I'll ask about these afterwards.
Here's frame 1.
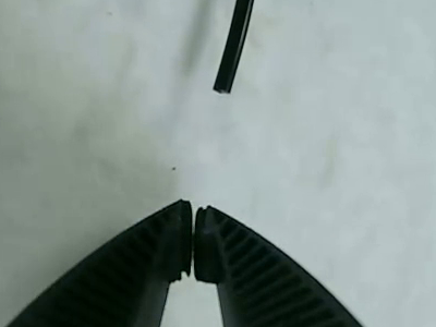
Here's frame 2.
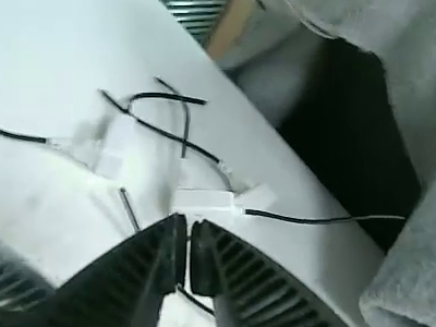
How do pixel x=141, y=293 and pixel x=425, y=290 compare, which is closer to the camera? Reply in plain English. Looks like pixel x=141, y=293.
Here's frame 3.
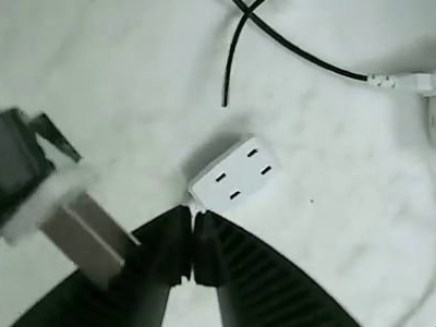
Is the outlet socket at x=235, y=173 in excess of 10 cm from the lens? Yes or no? yes
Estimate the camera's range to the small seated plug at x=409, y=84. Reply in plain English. Looks like 29.2 cm.
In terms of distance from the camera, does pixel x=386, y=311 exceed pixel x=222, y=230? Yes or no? yes
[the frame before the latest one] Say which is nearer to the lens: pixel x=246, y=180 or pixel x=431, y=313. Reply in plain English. Pixel x=431, y=313 is the nearer one.
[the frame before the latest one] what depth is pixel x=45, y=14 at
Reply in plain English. About 48.4 cm from the camera.
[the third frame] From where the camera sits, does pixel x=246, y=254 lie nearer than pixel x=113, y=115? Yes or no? yes
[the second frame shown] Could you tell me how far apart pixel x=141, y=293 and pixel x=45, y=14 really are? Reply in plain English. ~44.8 cm
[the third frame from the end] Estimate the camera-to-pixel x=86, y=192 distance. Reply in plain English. Looks like 14.5 cm.
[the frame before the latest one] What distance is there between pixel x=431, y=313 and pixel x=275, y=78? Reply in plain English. That's roughly 26.0 cm.
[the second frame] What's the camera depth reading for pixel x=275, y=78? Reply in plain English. Its depth is about 49.4 cm.
